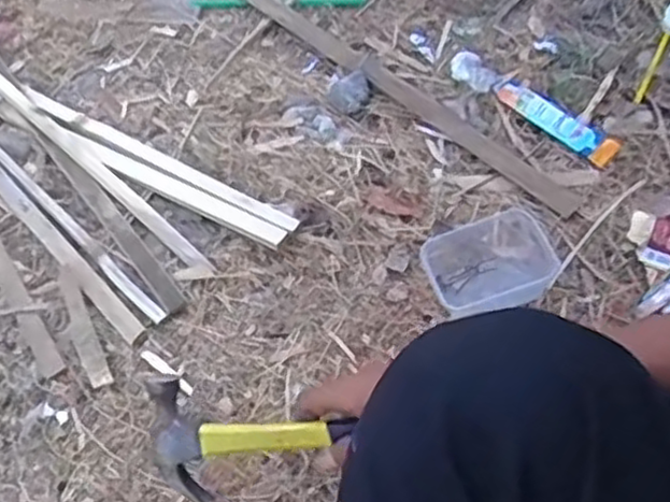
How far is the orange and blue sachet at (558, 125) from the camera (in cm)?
78.7
